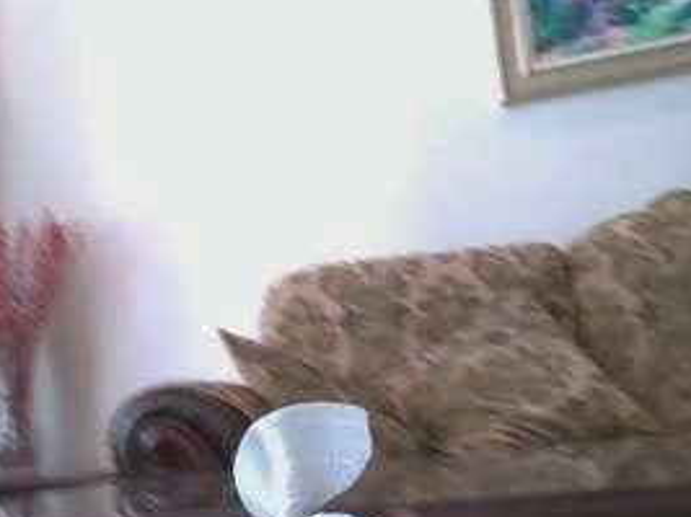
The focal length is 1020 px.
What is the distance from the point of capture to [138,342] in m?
2.861

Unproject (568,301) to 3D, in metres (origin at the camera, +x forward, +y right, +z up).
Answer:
(2.315, 0.487, -0.097)

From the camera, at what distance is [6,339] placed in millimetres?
2755

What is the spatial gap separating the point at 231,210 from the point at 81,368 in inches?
25.31

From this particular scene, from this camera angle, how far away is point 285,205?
2.803m

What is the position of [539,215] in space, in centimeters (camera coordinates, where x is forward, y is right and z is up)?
(263.2, 48.1, 10.5)

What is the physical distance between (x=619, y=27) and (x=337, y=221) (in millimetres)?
856

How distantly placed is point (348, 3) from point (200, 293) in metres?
0.897

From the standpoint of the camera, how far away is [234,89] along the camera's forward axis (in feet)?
9.462

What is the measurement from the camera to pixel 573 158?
2.631 m

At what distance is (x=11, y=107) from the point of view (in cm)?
306.3

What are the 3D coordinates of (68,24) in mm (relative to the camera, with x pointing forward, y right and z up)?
(3046, -848, 716)

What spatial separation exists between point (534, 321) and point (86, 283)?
1.360 meters

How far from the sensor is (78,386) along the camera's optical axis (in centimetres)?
288.6

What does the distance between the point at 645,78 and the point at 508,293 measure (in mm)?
711

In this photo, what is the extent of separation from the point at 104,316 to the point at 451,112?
1134 millimetres

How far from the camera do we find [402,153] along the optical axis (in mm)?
2739

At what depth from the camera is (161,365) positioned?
110.82 inches
